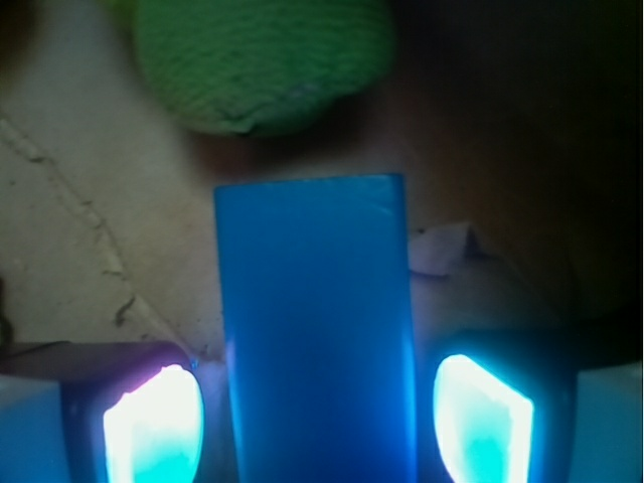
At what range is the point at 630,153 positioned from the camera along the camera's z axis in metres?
0.072

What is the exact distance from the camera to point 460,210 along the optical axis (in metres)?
0.074

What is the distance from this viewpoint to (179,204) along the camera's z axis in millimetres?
77

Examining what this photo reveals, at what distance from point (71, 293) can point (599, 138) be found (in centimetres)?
13.0

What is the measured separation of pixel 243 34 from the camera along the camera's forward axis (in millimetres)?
46

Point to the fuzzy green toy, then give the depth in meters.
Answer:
(262,59), 0.048 meters

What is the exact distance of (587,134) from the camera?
0.238ft

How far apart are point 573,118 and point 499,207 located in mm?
29

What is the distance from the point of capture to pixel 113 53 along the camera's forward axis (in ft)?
0.247

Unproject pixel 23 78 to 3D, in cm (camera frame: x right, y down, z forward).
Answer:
(-6.9, -4.0, 7.3)

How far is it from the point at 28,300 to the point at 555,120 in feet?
0.427

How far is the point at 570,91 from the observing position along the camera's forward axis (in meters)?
0.073

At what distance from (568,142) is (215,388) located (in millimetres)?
101

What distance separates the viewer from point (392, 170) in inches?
2.92

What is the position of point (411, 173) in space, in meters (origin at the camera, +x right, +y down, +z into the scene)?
(0.023, -0.016, 0.074)
